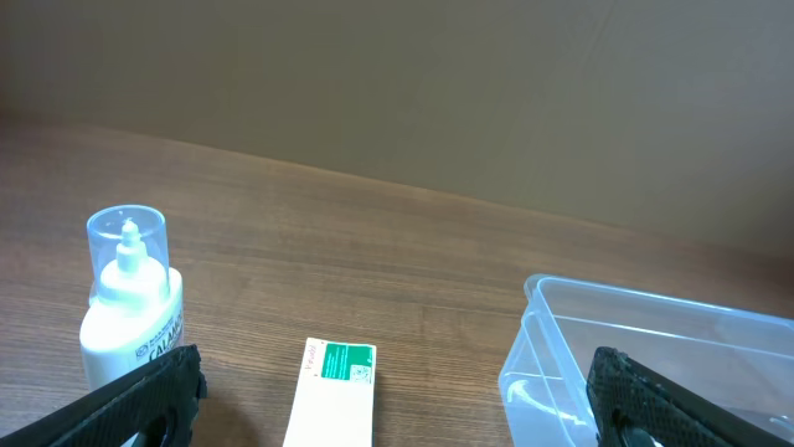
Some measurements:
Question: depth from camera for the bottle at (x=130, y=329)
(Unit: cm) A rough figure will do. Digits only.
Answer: 19

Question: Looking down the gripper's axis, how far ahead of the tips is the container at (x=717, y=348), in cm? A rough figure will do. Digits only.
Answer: 18

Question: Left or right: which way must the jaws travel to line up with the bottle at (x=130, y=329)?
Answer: left

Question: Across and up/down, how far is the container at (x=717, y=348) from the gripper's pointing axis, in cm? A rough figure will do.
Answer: 26 right and 16 down

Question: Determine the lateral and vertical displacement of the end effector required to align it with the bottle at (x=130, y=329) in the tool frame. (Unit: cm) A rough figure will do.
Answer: 12 left and 5 down

